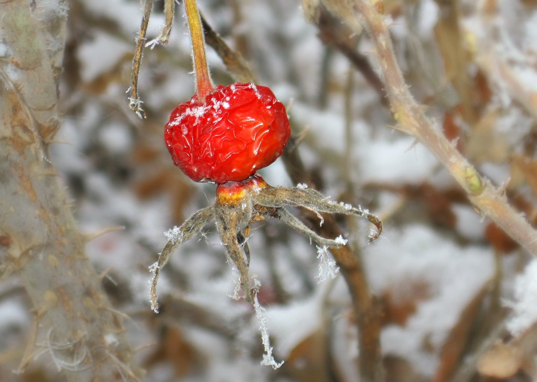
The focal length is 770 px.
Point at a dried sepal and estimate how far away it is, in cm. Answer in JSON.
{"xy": [312, 203], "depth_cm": 12.9}
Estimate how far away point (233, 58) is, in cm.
14.6
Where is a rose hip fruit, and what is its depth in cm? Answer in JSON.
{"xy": [227, 132], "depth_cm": 13.2}
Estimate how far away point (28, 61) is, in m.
0.142
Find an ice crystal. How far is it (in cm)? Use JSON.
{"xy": [264, 331], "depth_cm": 12.9}
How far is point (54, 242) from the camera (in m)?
0.161
